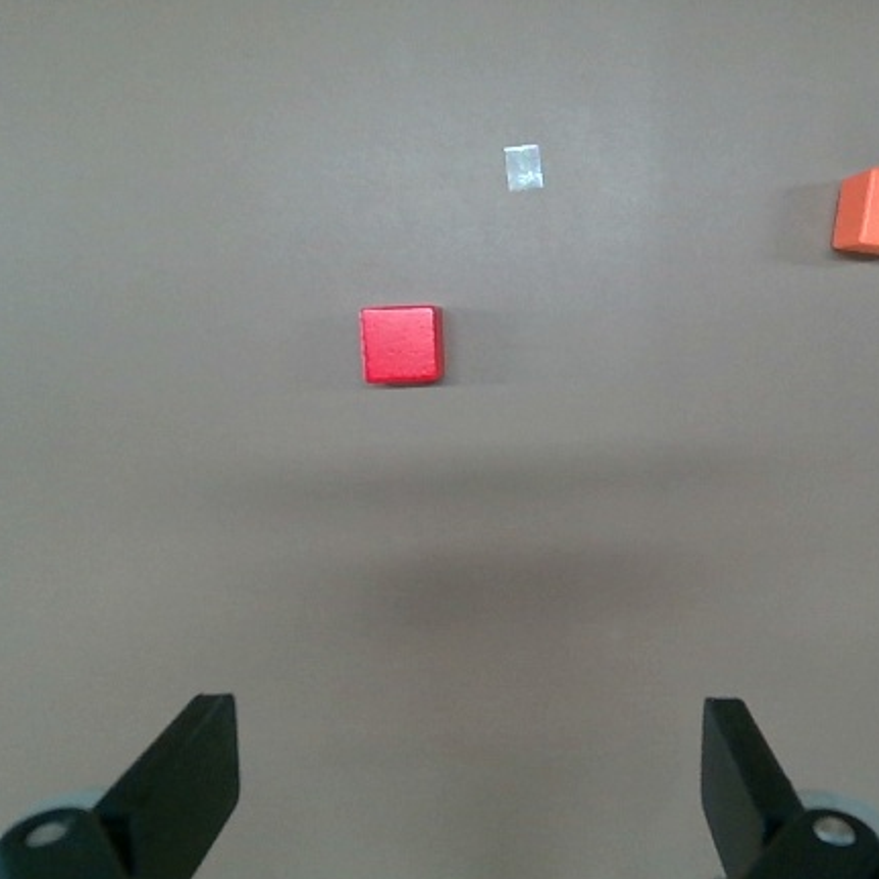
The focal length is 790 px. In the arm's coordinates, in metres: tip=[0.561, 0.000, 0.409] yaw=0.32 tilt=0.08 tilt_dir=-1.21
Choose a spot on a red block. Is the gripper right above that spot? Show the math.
Red block: pixel (400, 335)
Spot straight below the gripper: (506, 407)
Offset right in the image ≈ -0.067 m
Offset up in the image ≈ 0.057 m
Image right, in the arm's axes = (cos(yaw), sin(yaw)) = (cos(0.32), sin(0.32)) = (0.949, 0.315)
Image up, in the arm's axes = (-sin(yaw), cos(yaw)) = (-0.315, 0.949)
Move = offset right × image right + offset up × image up = -0.067 × (0.949, 0.315) + 0.057 × (-0.315, 0.949) = (-0.082, 0.033) m
Goal = tip + move = (0.561, 0.000) + (-0.082, 0.033) = (0.479, 0.033) m
Distance to move = √((-0.082)² + 0.033²) = 0.088 m
Lined up (within 0.02 m)? 0.088 ≥ 0.02, so no
